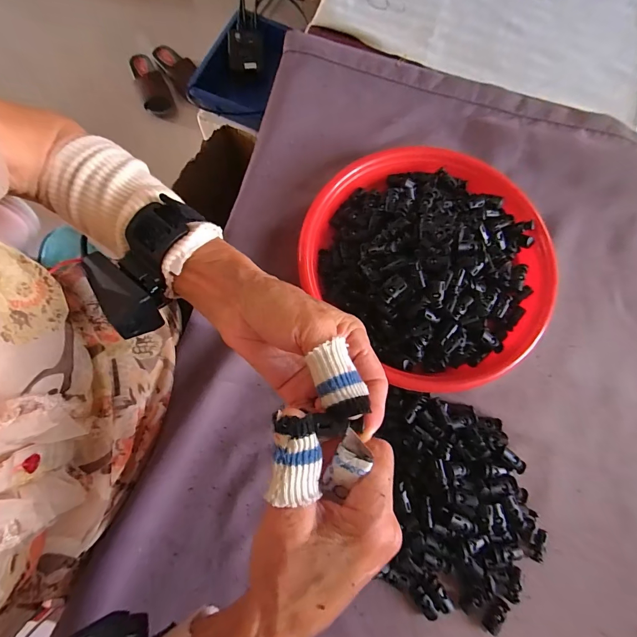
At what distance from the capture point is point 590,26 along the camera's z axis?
462 mm

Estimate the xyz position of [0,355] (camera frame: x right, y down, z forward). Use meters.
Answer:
(-0.179, 0.021, 0.197)

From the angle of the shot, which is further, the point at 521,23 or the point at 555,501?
the point at 521,23

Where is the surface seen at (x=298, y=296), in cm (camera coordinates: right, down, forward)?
(-1.2, -1.3, 20.7)

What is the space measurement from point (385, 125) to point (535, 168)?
0.18 m

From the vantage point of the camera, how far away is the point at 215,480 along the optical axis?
0.32m

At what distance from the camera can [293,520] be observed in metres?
0.17

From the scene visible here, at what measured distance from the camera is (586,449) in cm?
34.1

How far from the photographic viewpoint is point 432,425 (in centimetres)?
32.0

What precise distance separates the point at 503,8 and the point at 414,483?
2.014ft

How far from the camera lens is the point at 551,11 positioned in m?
0.47

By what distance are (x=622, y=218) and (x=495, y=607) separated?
1.375ft

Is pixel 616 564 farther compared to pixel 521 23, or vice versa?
pixel 521 23

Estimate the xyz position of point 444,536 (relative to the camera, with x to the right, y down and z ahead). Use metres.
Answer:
(0.109, 0.189, 0.303)

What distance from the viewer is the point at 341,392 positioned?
0.18 meters

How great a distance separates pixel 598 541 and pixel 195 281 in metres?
0.42

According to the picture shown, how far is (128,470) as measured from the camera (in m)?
0.30

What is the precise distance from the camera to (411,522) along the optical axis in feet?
1.00

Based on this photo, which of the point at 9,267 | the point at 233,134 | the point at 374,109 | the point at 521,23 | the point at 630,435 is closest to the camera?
the point at 9,267

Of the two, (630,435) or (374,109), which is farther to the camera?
(374,109)

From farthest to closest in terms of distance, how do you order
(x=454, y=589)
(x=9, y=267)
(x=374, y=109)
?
(x=374, y=109) → (x=454, y=589) → (x=9, y=267)

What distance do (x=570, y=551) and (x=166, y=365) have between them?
0.41 metres

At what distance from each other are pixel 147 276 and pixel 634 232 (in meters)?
0.50
